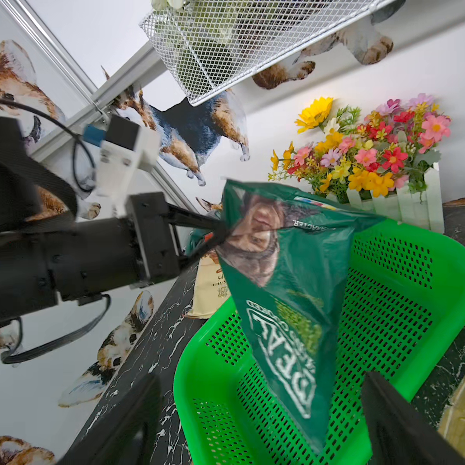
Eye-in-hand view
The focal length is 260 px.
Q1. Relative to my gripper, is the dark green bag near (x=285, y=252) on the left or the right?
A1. right

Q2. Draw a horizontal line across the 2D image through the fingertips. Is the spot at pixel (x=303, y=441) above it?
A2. no

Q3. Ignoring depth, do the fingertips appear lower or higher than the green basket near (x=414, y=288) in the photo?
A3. lower

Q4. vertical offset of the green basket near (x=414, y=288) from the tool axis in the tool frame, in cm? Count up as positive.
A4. -14.6

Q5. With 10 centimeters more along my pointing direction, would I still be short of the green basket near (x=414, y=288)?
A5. yes

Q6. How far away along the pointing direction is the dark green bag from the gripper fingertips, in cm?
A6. 15.3

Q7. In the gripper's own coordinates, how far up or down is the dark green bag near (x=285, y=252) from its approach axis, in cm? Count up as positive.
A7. -3.7

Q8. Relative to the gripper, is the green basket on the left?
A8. no

